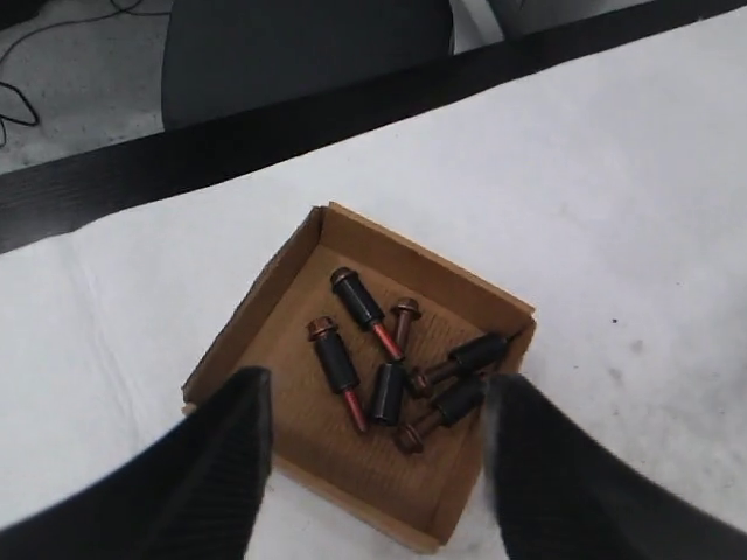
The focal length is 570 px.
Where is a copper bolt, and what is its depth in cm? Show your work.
Position in the image: (405, 309)
Edges: (404, 297), (408, 339)
Size in the image = √((408 - 404)² + (339 - 297)²) = 42 px
True size ≈ 2.7 cm
Distance = focal length × true size / size in the image = 570 × 2.7 / 42 = 36.6 cm
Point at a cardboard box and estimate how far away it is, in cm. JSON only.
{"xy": [413, 496], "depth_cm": 33.2}
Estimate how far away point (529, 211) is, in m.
0.438
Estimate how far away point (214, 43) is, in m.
0.818
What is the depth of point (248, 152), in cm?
42.0
